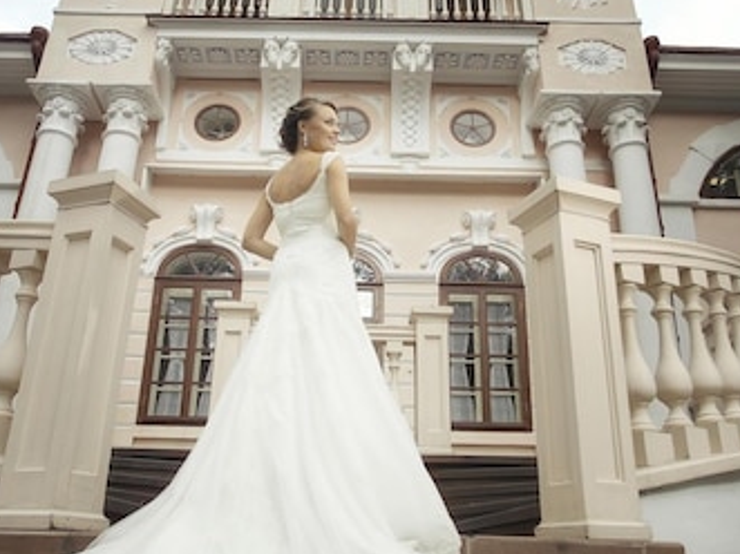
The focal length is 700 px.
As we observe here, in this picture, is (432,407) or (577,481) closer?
(577,481)

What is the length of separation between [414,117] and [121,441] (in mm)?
5803

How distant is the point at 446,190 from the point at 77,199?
663cm

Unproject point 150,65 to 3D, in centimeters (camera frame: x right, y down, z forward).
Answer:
(-302, -294, 961)

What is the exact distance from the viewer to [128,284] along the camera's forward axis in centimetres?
434

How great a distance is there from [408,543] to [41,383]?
218 centimetres

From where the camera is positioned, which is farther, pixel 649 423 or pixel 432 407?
pixel 432 407

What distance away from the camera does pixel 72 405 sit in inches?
151

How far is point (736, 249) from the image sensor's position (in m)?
9.68

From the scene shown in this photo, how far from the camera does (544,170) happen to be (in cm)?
980

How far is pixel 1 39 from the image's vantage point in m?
10.4

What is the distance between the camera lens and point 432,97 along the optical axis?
1035 cm

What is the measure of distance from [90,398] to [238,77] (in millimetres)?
7420

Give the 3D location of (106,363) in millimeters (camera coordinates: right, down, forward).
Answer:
(-1477, 469, 4063)

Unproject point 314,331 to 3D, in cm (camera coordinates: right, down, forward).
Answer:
(-26, 25, 333)

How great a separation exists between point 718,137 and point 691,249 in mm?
7116

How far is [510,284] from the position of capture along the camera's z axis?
32.0 feet

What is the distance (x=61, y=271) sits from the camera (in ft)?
13.4

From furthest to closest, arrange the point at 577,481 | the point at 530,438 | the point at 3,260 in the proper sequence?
the point at 530,438 → the point at 3,260 → the point at 577,481

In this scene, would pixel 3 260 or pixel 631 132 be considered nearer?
pixel 3 260

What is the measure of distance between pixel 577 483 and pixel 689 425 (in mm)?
945

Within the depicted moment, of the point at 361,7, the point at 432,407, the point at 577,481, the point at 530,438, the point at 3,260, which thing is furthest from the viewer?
the point at 361,7

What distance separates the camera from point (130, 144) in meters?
9.43
